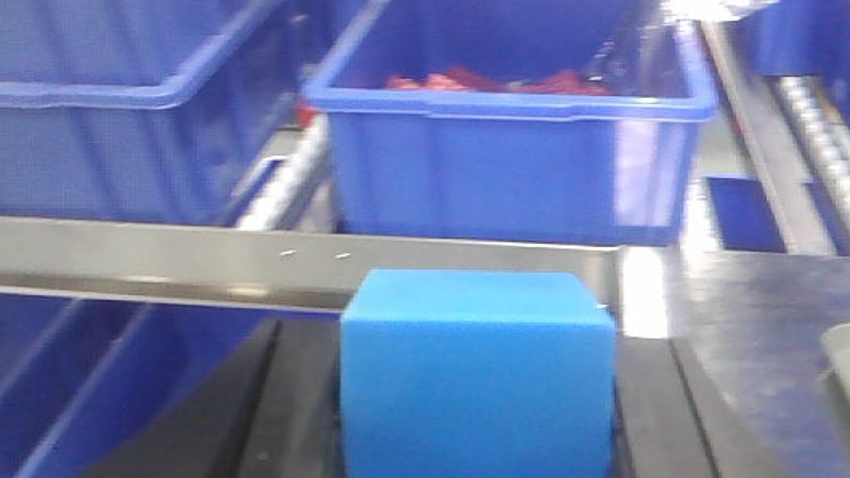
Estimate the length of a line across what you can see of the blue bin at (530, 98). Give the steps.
True size: about 33.5 cm
Opposite edges: (307, 89), (715, 106)
Size in the image = sqrt((715 - 307)^2 + (106 - 89)^2) = 408 px
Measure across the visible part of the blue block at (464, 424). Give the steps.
True size: about 3.4 cm
Opposite edges: (341, 422), (611, 428)
Size in the image = sqrt((611 - 341)^2 + (428 - 422)^2) = 270 px
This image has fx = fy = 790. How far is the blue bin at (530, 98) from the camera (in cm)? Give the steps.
Distance = focal length * true size / size in the image = 790 * 33.5 / 408 = 64.9 cm
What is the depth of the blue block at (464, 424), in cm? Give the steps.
Distance = focal length * true size / size in the image = 790 * 3.4 / 270 = 9.9 cm
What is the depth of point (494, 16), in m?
1.064
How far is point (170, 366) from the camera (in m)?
1.221
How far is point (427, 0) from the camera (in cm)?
106.5
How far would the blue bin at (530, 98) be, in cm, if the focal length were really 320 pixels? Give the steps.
Distance = focal length * true size / size in the image = 320 * 33.5 / 408 = 26.3 cm
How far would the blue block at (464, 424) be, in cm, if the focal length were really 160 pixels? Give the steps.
Distance = focal length * true size / size in the image = 160 * 3.4 / 270 = 2.0 cm
